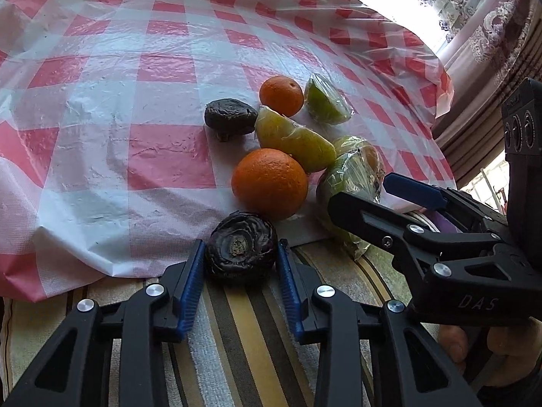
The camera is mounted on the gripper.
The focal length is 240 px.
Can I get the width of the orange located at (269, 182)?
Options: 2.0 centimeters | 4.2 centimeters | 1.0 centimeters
4.2 centimeters
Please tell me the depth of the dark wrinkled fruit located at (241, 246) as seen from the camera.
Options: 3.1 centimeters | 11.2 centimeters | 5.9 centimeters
11.2 centimeters
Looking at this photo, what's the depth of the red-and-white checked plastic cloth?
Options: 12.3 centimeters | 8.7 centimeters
12.3 centimeters
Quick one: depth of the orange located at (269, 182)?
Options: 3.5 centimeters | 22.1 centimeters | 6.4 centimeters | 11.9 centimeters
11.9 centimeters
